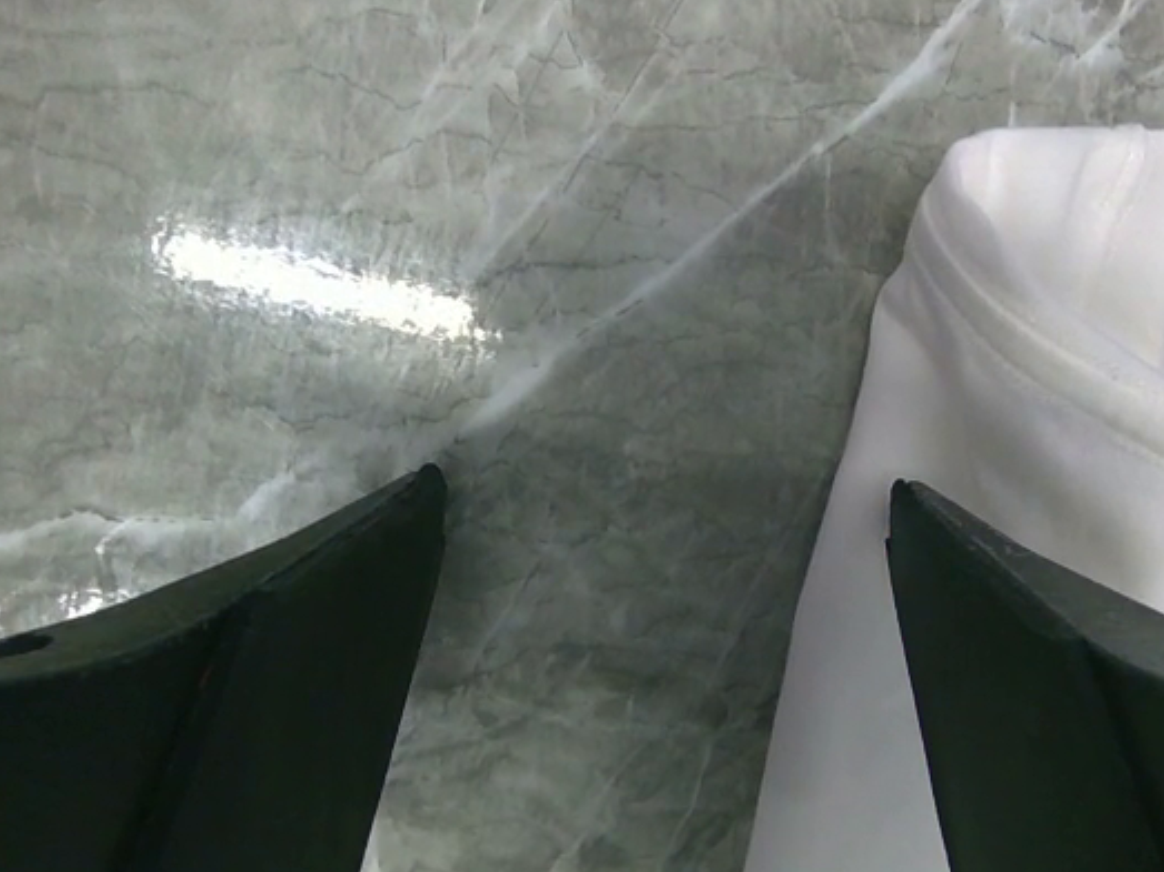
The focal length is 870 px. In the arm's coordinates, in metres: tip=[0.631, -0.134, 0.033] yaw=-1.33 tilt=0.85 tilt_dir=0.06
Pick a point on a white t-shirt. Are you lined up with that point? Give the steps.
White t-shirt: pixel (1138, 359)
Going straight down, the gripper lands at: (654, 486)
Error right in the picture: about 0.078 m
Error up in the picture: about 0.024 m
Picture right, in the arm's axes = (cos(yaw), sin(yaw)) = (cos(-1.33), sin(-1.33)) = (0.238, -0.971)
Picture up, in the arm's axes = (-sin(yaw), cos(yaw)) = (0.971, 0.238)
Move = error right * picture right + error up * picture up = 0.078 * (0.238, -0.971) + 0.024 * (0.971, 0.238) = (0.042, -0.070) m
Goal = tip + move = (0.631, -0.134) + (0.042, -0.070) = (0.673, -0.204) m
Distance to move = sqrt(0.042^2 + (-0.070)^2) = 0.082 m
Lined up (within 0.02 m)? 0.082 >= 0.02, so no
